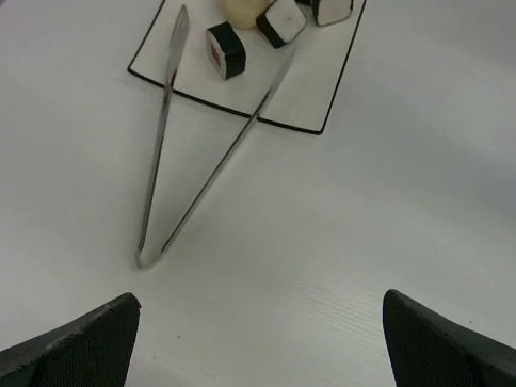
Seen from the wrist camera, the white-and-black food cube @ (225, 45) is offset from the fingertips by 0.033 meters left.
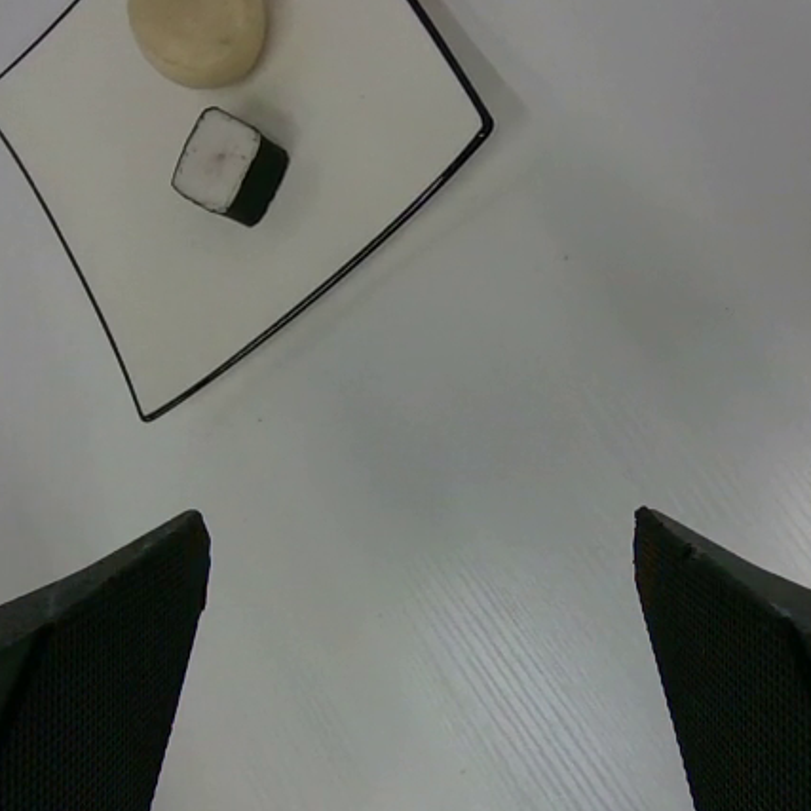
Seen from the wrist camera, the beige ball @ (198, 23) is offset from the fingertips by 0.096 meters left.
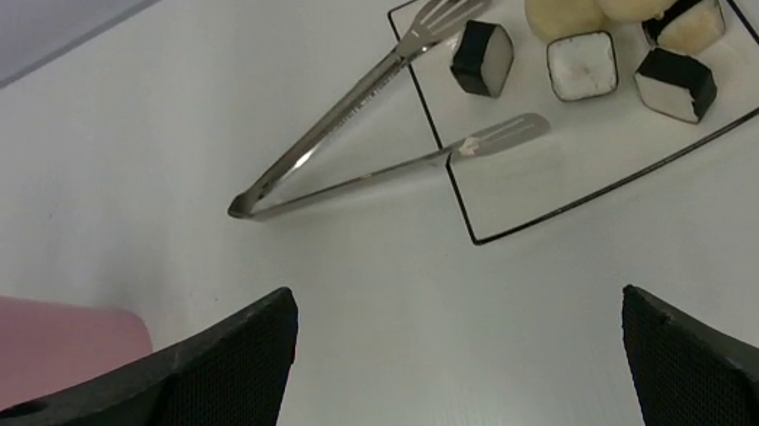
Seen from the wrist camera, the square dark-edged plate @ (608, 140) is offset from the fingertips by 0.101 meters right.
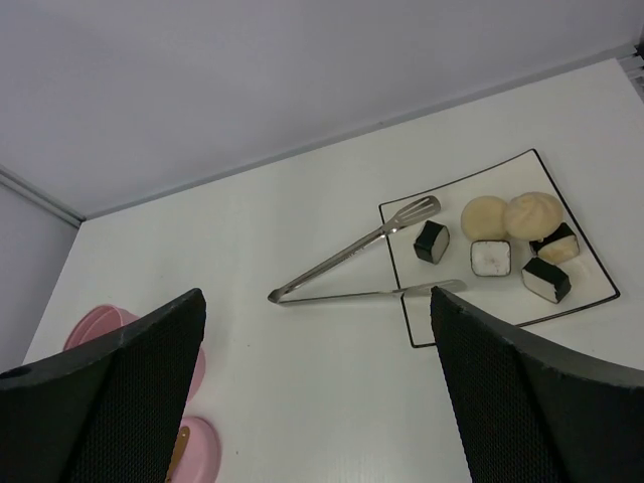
Seen from the wrist camera, the square dark-edged plate @ (504, 297) is offset from the fingertips by 0.214 meters right.
